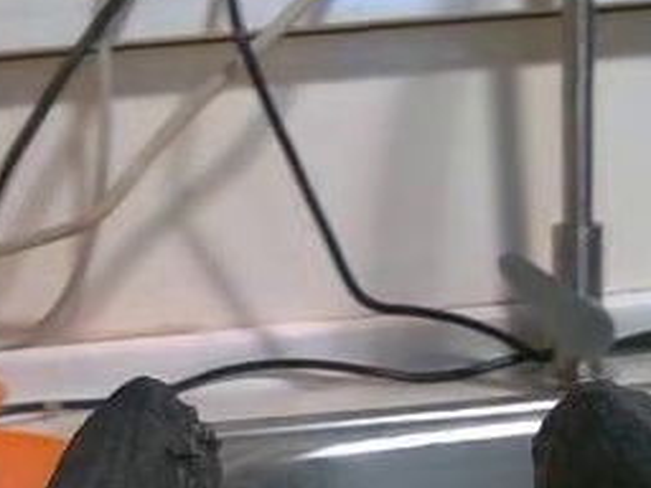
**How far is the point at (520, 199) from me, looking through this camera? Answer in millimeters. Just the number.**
602

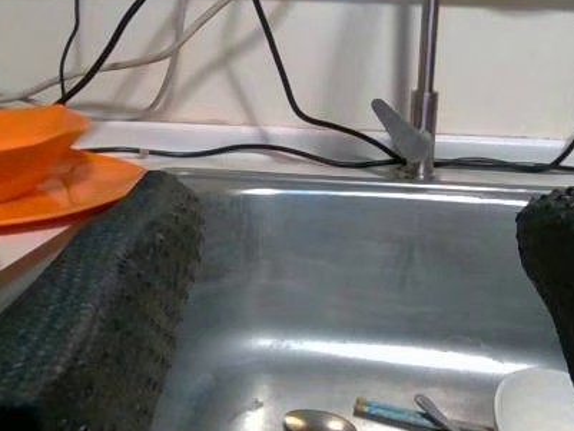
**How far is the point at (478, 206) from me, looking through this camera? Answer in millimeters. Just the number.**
525

